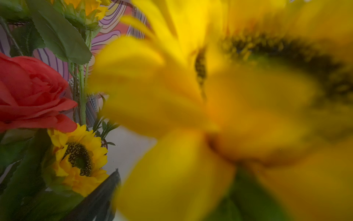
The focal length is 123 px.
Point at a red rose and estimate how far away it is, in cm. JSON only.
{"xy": [32, 91], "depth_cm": 10.9}
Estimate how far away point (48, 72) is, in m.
0.130
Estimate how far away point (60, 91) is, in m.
0.129
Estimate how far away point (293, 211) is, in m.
0.056
